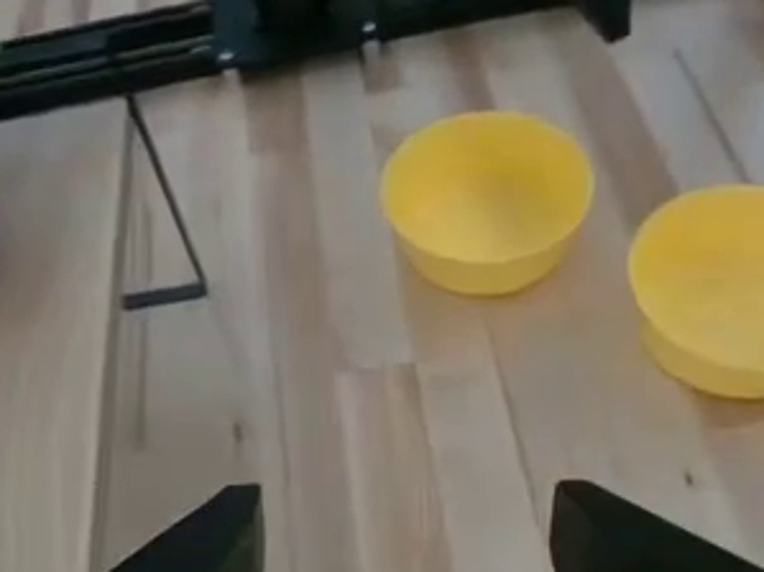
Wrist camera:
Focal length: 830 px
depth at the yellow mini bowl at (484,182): 0.514 metres
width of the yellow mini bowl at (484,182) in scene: 0.115 metres
